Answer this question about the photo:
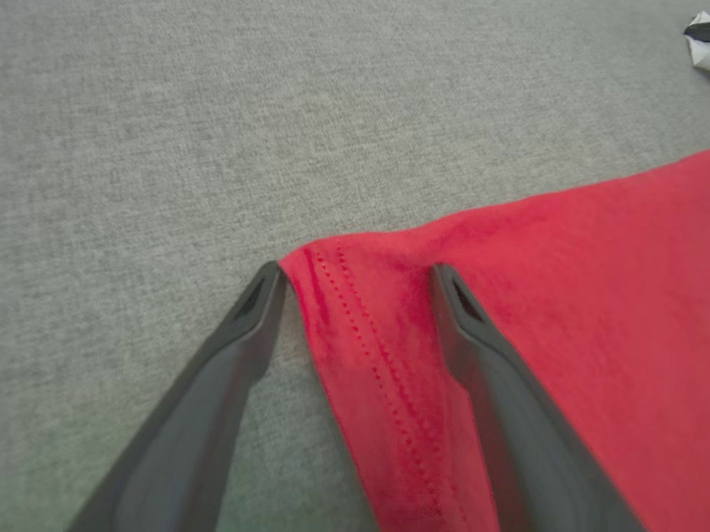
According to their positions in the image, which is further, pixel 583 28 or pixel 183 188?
pixel 583 28

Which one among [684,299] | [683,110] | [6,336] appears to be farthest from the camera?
[683,110]

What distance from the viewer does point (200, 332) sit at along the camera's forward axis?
8.8 centimetres

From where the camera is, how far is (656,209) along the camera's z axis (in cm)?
13.7

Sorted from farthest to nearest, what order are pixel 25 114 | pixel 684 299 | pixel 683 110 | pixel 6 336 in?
pixel 683 110
pixel 684 299
pixel 25 114
pixel 6 336

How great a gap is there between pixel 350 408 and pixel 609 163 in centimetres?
14.1

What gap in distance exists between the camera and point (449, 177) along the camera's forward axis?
123 millimetres

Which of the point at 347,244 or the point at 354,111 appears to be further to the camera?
the point at 354,111

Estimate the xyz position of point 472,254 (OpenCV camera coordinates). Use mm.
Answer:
(37, -4, 113)

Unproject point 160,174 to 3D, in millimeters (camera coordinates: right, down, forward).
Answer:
(-56, -27, 101)

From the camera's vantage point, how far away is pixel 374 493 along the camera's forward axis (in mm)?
83

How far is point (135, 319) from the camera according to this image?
86 mm

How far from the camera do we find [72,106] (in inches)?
4.07

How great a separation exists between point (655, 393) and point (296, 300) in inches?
4.30

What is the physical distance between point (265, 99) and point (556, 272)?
111mm

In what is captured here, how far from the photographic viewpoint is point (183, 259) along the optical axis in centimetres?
9.4

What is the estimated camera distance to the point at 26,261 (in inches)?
3.34

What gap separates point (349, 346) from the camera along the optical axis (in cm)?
9.4

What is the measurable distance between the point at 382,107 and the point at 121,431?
124 millimetres

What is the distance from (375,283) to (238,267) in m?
0.038

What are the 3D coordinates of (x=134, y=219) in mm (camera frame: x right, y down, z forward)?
(-59, -12, 95)

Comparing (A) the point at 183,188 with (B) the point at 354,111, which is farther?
(B) the point at 354,111

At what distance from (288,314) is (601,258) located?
0.344 ft
